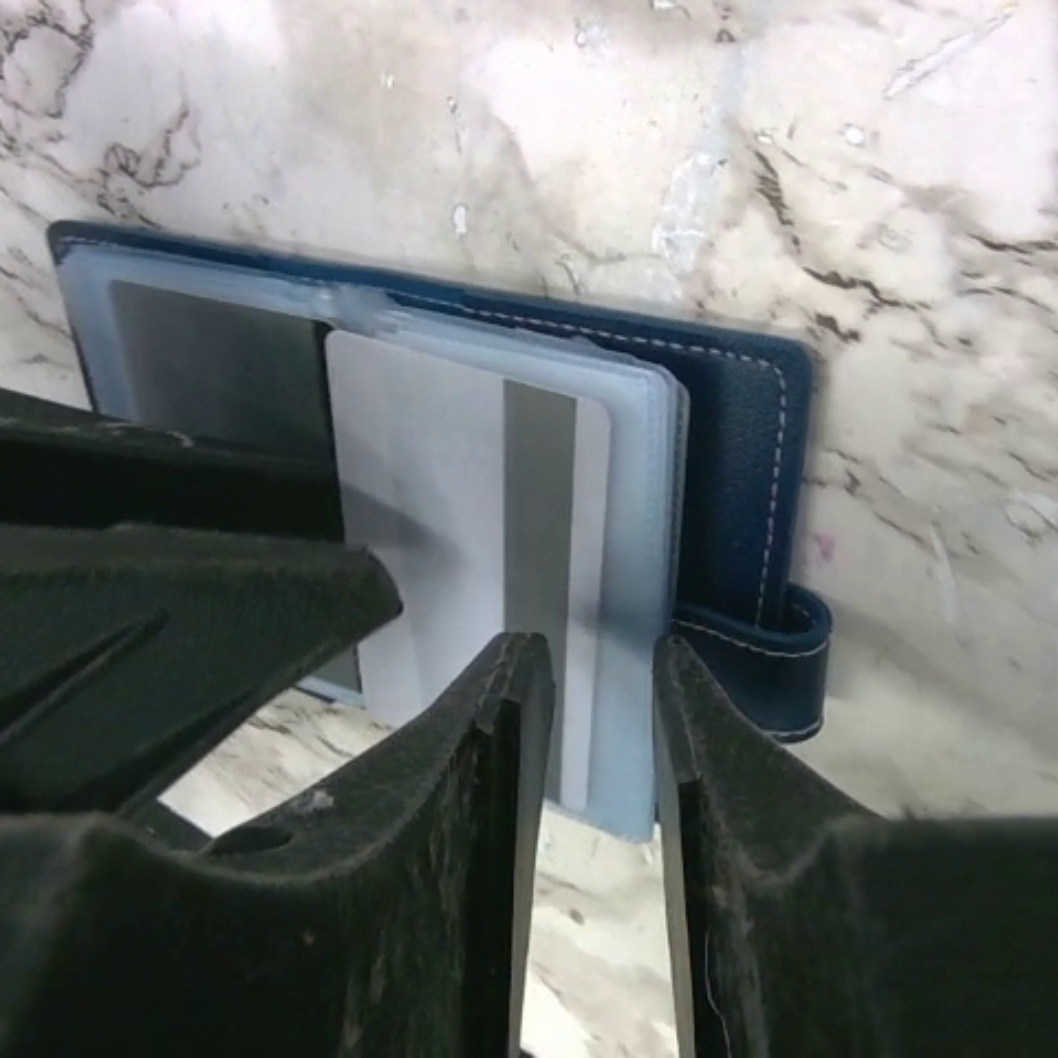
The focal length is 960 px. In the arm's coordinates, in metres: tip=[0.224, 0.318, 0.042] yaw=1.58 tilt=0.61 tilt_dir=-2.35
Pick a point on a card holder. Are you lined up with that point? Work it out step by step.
Card holder: at (750, 618)
Where the gripper would land if lowered vertically: (625, 624)
Offset right in the picture ≈ 0.018 m
Offset up in the picture ≈ 0.000 m
Picture right, in the arm's axes = (cos(yaw), sin(yaw)) = (cos(1.58), sin(1.58)) = (-0.009, 1.000)
Picture up, in the arm's axes = (-sin(yaw), cos(yaw)) = (-1.000, -0.009)
Move = offset right × picture right + offset up × picture up = 0.018 × (-0.009, 1.000) + 0.000 × (-1.000, -0.009) = (0.000, 0.018) m
Goal = tip + move = (0.224, 0.318) + (0.000, 0.018) = (0.224, 0.336) m
Length of the move = √(0.000² + 0.018²) = 0.018 m
Lined up (within 0.02 m)? 0.018 < 0.02, so yes
